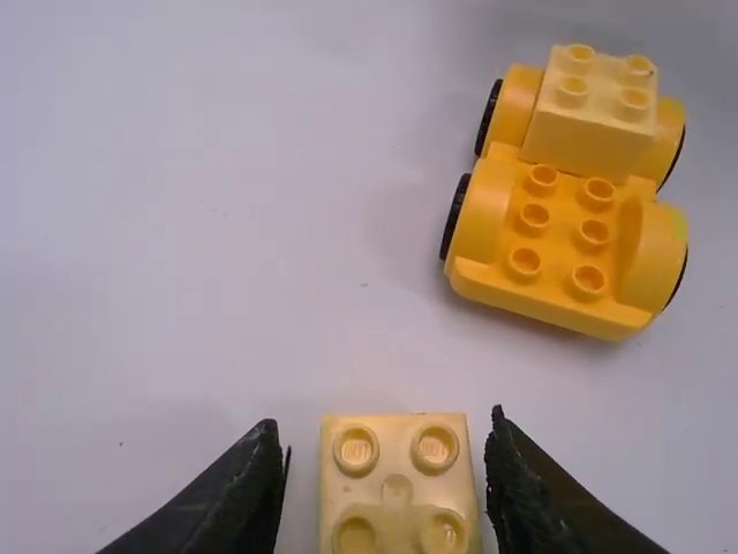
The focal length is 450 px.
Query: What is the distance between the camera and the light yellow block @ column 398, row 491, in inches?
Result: 3.4 in.
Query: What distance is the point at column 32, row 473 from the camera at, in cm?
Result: 10.8 cm.
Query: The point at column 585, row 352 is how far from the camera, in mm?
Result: 127 mm.
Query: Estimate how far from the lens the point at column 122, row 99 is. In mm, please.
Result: 183 mm.
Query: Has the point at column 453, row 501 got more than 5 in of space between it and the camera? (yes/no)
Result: No.
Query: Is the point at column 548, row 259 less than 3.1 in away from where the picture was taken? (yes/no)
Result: No.
